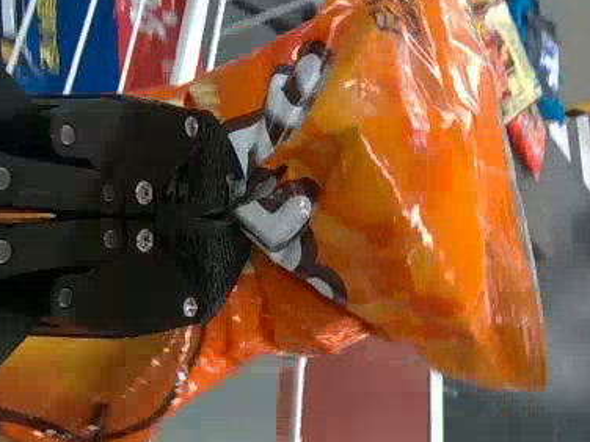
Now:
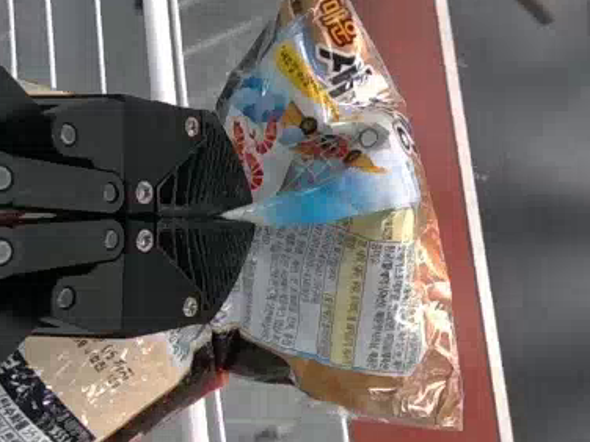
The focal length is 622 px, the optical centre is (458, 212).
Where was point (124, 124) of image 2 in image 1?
on the gripper
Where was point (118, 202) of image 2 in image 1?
on the gripper
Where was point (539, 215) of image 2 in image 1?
[505, 433]
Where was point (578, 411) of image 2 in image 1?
out of view
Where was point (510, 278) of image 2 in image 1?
out of view
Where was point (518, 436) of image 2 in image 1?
out of view
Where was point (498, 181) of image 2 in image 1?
[467, 392]
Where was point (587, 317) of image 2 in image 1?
out of view
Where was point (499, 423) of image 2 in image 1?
out of view
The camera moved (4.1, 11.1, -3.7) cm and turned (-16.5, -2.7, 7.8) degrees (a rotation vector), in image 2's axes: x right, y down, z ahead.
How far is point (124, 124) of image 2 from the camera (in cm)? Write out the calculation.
In image 1: it moves with the camera, so can't triangulate
Estimated depth ≈ 12.5 cm
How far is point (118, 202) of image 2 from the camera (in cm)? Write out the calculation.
In image 1: it moves with the camera, so can't triangulate
Estimated depth ≈ 12.3 cm
